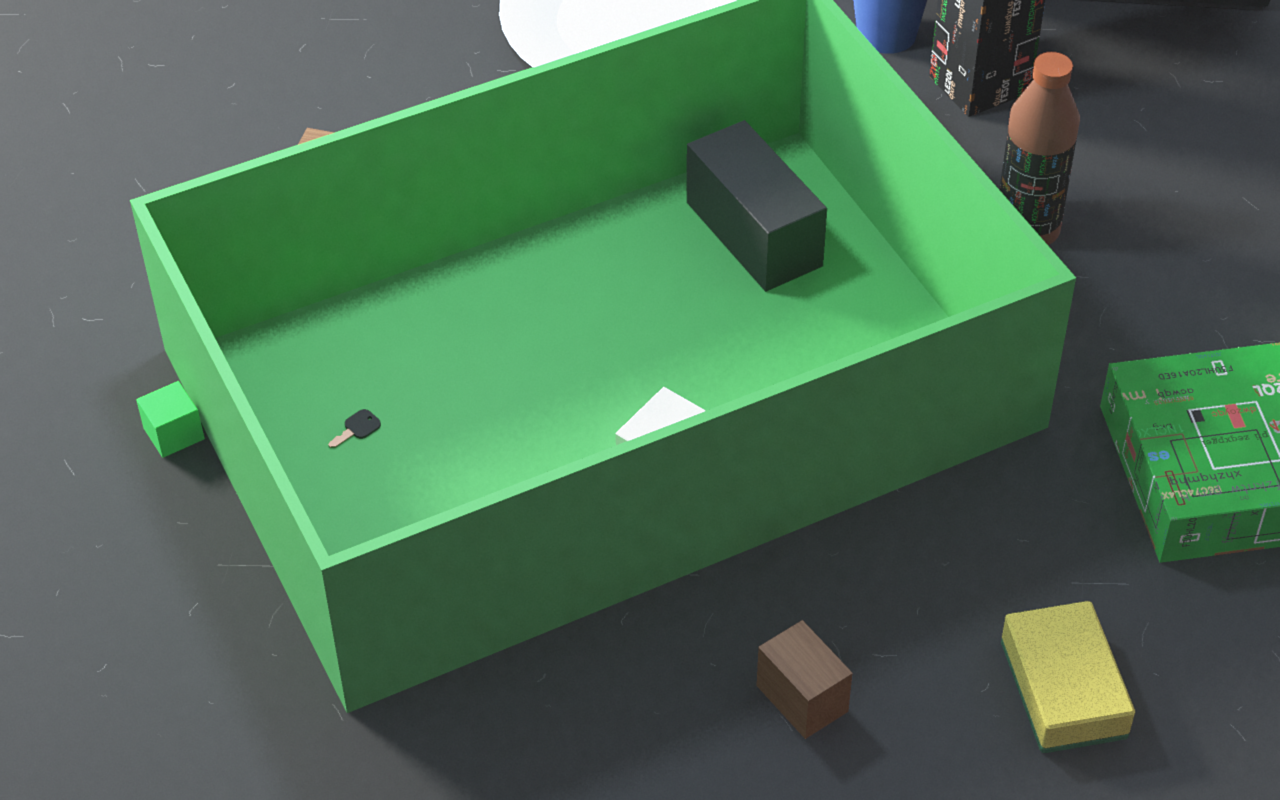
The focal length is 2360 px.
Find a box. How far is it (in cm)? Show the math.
Position in the image: (756, 205)
Opposite edges: (698, 139), (813, 270)
Size in pixels = sqrt((813 - 698)**2 + (270 - 139)**2) = 174 px
Physical size ~ 14.7 cm
Depth = focal length * physical size / size in pixels = 2360 * 14.7 / 174 = 199.4 cm
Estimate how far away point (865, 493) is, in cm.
182.0
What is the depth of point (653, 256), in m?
2.00
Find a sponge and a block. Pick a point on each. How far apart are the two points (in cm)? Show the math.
Sponge: pixel (1067, 677), depth ~ 167.7 cm
Block: pixel (170, 419), depth ~ 184.2 cm
Difference in the image plane ~ 69.5 cm
Depth difference = 184.2 - 167.7 = 16.5 cm
Straight-line distance = sqrt(difference in the image plane**2 + depth difference**2) = sqrt(69.5**2 + 16.5**2) = 71.4 cm
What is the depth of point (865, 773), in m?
1.67
